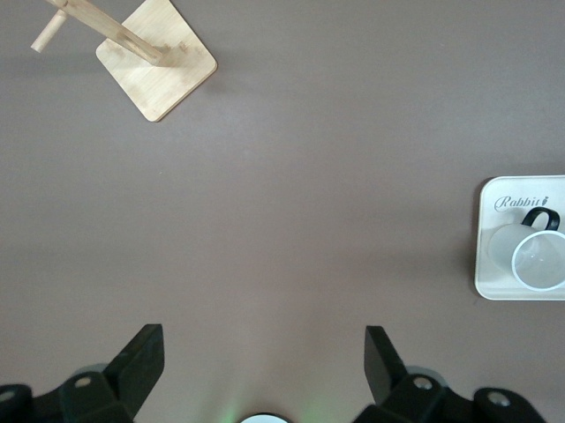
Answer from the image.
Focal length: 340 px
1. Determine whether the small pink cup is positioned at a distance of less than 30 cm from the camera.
No small pink cup visible
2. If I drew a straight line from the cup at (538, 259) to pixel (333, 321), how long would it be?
38 cm
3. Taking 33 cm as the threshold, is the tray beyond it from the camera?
Yes
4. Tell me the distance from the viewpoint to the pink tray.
No pink tray visible
